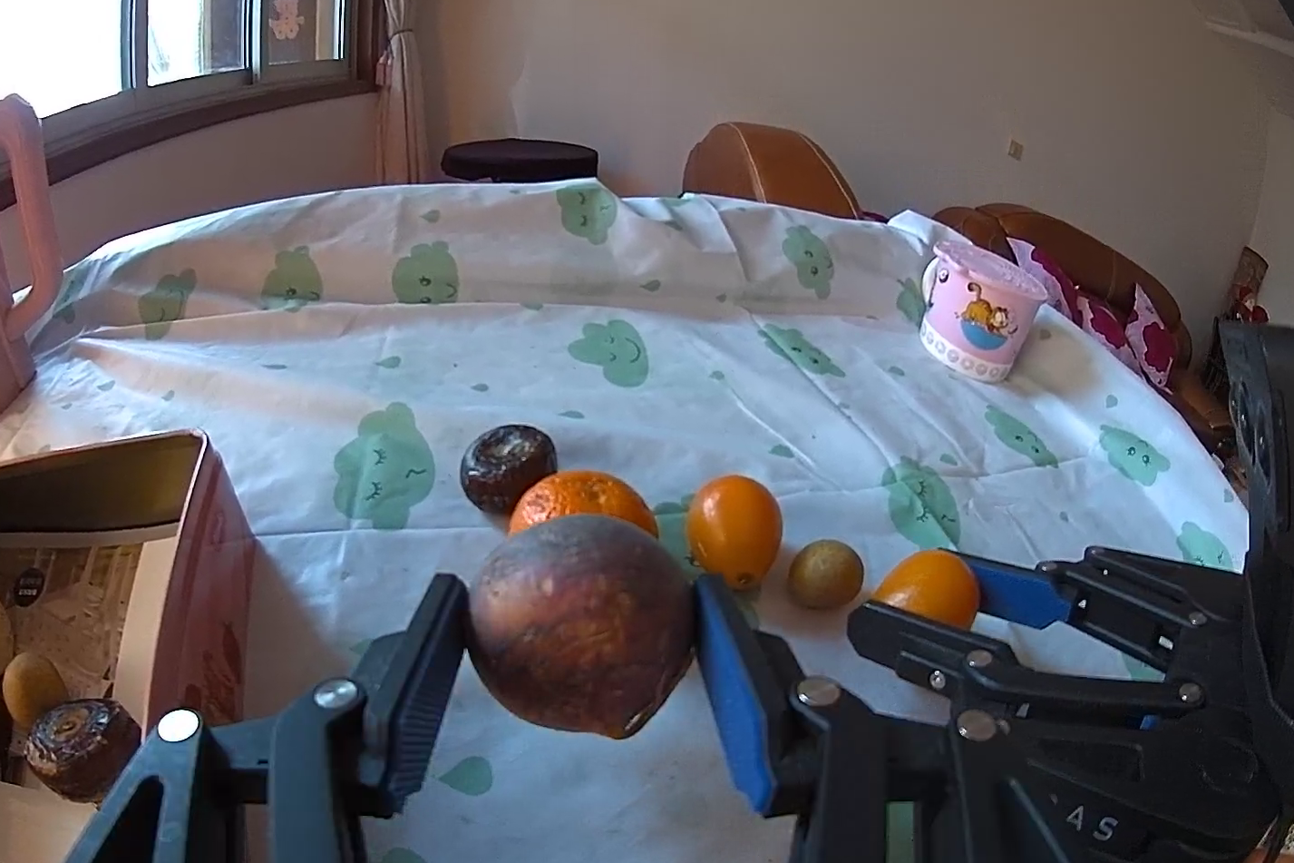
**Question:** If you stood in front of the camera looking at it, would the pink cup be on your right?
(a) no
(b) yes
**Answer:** a

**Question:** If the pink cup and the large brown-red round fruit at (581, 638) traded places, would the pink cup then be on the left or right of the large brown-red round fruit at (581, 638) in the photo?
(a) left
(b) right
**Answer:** a

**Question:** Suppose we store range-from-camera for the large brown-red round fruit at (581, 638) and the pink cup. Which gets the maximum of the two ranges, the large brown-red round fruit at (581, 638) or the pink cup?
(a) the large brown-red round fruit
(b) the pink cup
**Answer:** b

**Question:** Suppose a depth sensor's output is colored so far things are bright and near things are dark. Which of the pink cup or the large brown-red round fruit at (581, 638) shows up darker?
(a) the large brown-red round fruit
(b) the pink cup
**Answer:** a

